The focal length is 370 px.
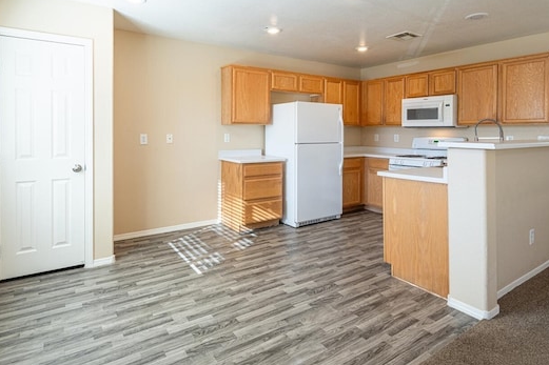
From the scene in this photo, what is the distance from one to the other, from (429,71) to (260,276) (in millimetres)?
3903

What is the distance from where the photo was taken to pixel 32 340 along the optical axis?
7.11 ft

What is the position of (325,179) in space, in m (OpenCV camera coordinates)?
(0.70, -0.04, 5.07)

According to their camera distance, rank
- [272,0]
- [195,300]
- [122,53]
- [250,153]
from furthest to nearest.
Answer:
[250,153]
[122,53]
[272,0]
[195,300]

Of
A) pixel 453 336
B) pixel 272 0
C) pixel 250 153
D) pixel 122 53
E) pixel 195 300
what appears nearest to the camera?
pixel 453 336

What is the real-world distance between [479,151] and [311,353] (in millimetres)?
1607

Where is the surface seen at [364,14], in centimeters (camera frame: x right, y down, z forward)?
(88, -165, 357)

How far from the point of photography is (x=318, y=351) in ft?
6.65

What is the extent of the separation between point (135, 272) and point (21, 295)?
0.83 meters

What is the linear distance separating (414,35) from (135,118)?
3.44 meters

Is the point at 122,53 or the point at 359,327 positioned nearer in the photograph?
the point at 359,327

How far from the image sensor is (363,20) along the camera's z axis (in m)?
3.77

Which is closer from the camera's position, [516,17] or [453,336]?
[453,336]

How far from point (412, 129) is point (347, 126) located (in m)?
1.13

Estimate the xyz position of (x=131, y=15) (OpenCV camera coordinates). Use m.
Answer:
(-1.42, -1.66, 3.62)

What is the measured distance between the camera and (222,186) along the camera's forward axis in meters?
4.97

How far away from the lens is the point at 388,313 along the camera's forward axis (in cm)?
246

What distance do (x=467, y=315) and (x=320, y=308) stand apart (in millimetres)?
969

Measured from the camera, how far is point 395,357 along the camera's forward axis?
1.98 m

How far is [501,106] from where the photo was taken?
4.34 m

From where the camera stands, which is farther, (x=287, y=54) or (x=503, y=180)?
(x=287, y=54)

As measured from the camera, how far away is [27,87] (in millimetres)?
3029

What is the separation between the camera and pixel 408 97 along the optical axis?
214 inches
